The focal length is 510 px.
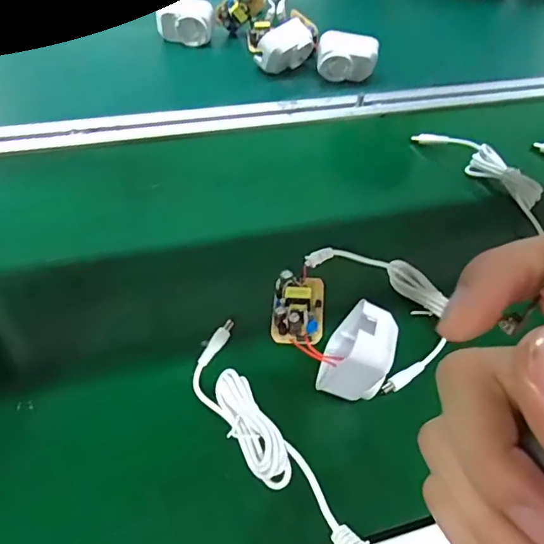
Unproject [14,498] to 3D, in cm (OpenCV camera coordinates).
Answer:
(-20.3, 17.9, 40.0)

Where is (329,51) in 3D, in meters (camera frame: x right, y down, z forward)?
(0.067, -0.257, 0.590)

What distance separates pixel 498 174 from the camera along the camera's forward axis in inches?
19.93

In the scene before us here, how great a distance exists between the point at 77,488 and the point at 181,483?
97 mm

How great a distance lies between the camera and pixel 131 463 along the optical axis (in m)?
0.475

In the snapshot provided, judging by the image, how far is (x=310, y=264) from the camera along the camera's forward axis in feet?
1.326

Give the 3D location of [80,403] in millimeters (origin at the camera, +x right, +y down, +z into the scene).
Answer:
(-179, 123, 473)

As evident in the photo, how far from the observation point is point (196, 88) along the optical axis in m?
0.711

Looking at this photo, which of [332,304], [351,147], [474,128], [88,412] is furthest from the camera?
[351,147]

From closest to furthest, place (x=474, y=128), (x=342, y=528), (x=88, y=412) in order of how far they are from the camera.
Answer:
(x=342, y=528) < (x=88, y=412) < (x=474, y=128)

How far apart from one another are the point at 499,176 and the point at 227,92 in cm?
39.1

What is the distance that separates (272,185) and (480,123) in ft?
1.344

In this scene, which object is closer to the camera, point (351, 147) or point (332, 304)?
point (332, 304)

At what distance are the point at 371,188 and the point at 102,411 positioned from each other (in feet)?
2.338

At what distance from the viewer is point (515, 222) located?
1.605 ft

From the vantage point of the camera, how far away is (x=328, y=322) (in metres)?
0.403

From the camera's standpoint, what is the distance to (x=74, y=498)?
432 millimetres

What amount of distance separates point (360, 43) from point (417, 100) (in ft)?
0.311

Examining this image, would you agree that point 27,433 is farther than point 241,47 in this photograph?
No

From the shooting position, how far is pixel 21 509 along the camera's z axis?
0.401 metres

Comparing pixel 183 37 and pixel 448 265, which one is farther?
pixel 183 37

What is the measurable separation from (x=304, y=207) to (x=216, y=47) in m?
0.436

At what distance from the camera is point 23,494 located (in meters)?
0.406
